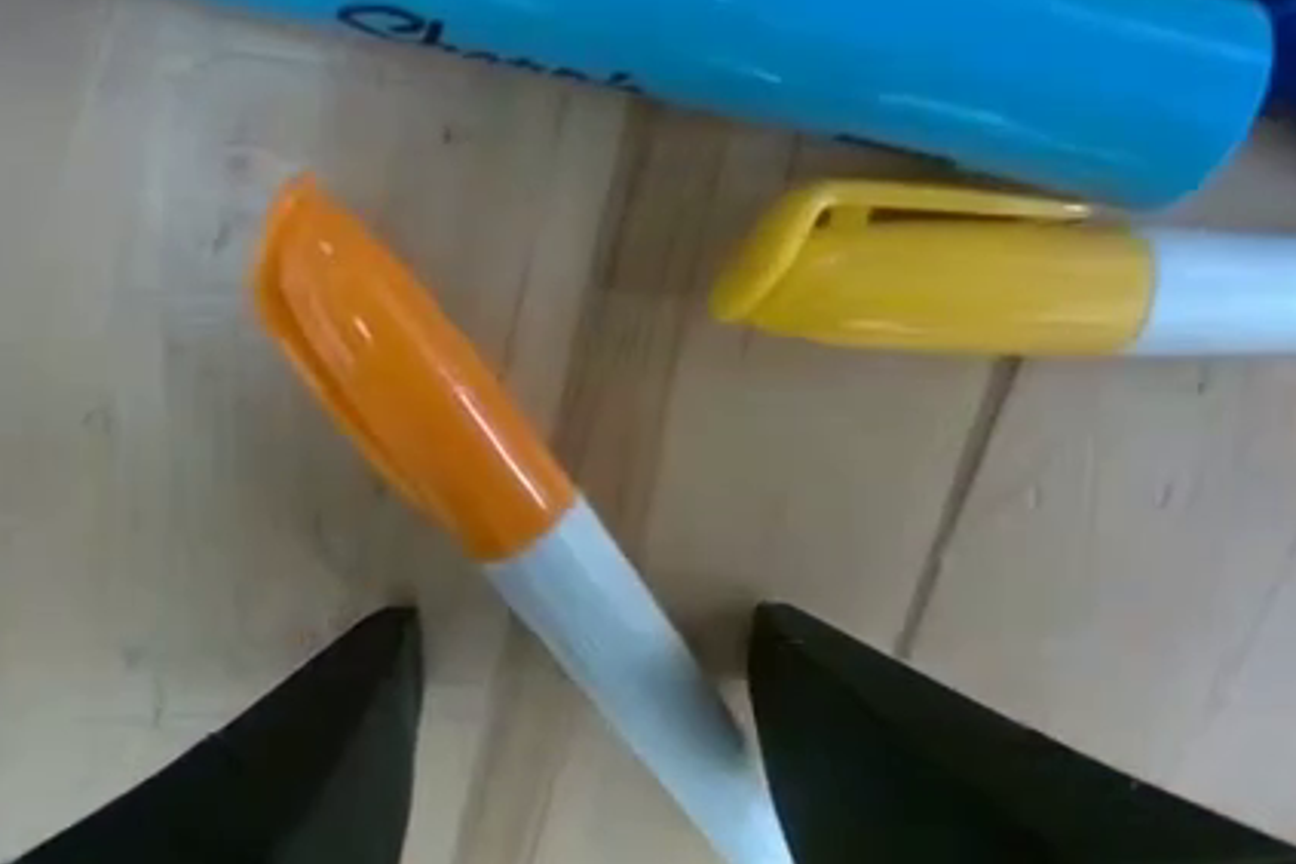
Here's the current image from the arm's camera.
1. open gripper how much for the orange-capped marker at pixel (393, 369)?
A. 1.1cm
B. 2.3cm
A
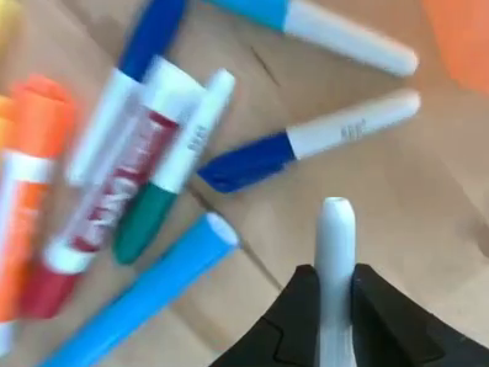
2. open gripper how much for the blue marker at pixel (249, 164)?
1.3cm.
